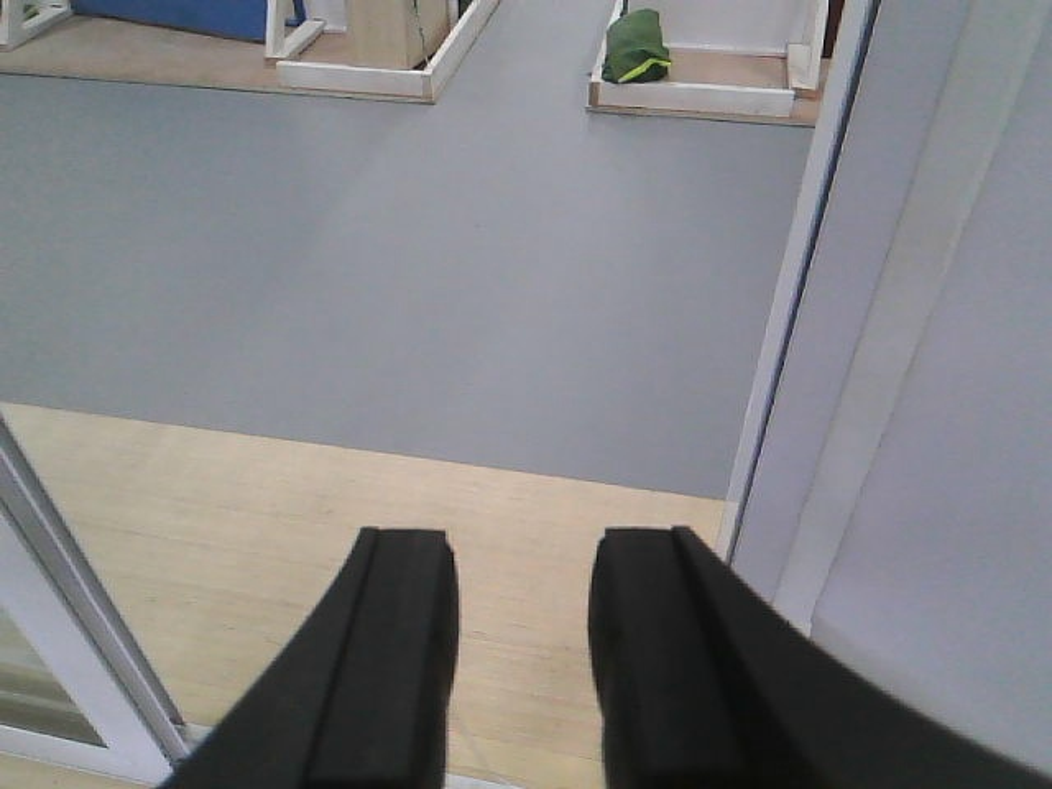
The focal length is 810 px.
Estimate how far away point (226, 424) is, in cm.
154.0
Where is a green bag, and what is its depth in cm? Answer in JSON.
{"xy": [636, 53], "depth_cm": 257.8}
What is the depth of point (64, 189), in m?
2.25
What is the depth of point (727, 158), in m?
2.38
